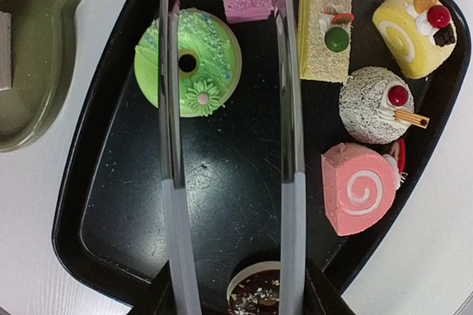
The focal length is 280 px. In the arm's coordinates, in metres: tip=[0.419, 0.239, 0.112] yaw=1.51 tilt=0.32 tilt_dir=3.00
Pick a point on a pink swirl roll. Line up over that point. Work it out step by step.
Pink swirl roll: pixel (358, 176)
Going straight down, the gripper lands at: (236, 178)
Gap right in the image ≈ 0.080 m
Gap up in the image ≈ 0.008 m
Image right, in the arm's axes = (cos(yaw), sin(yaw)) = (cos(1.51), sin(1.51)) = (0.061, 0.998)
Image up, in the arm's axes = (-sin(yaw), cos(yaw)) = (-0.998, 0.061)
Move = gap right * image right + gap up * image up = 0.080 * (0.061, 0.998) + 0.008 * (-0.998, 0.061) = (-0.003, 0.080) m
New position = tip + move = (0.419, 0.239) + (-0.003, 0.080) = (0.416, 0.319) m
Distance to move = sqrt((-0.003)^2 + 0.080^2) = 0.080 m
Lined up to begin with (within 0.02 m)? 0.080 >= 0.02, so no
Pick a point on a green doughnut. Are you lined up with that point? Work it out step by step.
Green doughnut: pixel (210, 60)
Going straight down, the gripper lands at: (236, 178)
Gap right in the image ≈ -0.013 m
Gap up in the image ≈ 0.080 m
Image right, in the arm's axes = (cos(yaw), sin(yaw)) = (cos(1.51), sin(1.51)) = (0.061, 0.998)
Image up, in the arm's axes = (-sin(yaw), cos(yaw)) = (-0.998, 0.061)
Move = gap right * image right + gap up * image up = -0.013 * (0.061, 0.998) + 0.080 * (-0.998, 0.061) = (-0.081, -0.008) m
New position = tip + move = (0.419, 0.239) + (-0.081, -0.008) = (0.338, 0.231) m
Distance to move = sqrt((-0.081)^2 + (-0.008)^2) = 0.081 m
Lined up (within 0.02 m)? 0.081 >= 0.02, so no
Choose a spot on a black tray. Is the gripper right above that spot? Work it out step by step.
Black tray: pixel (110, 240)
Going straight down, the gripper lands at: (236, 178)
Gap right in the image ≈ -0.110 m
Gap up in the image ≈ -0.058 m
Image right, in the arm's axes = (cos(yaw), sin(yaw)) = (cos(1.51), sin(1.51)) = (0.061, 0.998)
Image up, in the arm's axes = (-sin(yaw), cos(yaw)) = (-0.998, 0.061)
Move = gap right * image right + gap up * image up = -0.110 * (0.061, 0.998) + (-0.058) * (-0.998, 0.061) = (0.051, -0.113) m
New position = tip + move = (0.419, 0.239) + (0.051, -0.113) = (0.470, 0.126) m
Distance to move = sqrt(0.051^2 + (-0.113)^2) = 0.124 m
Lined up (within 0.02 m)? 0.124 >= 0.02, so no
